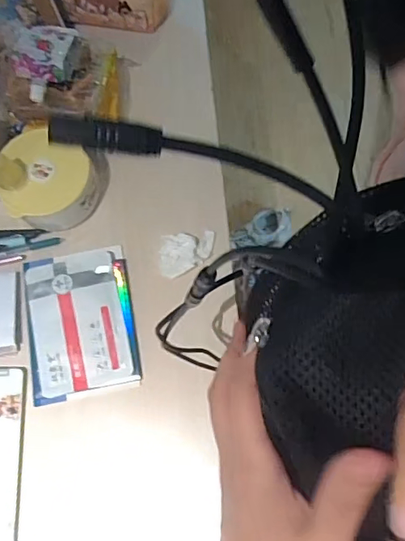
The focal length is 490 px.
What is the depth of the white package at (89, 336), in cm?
65.1
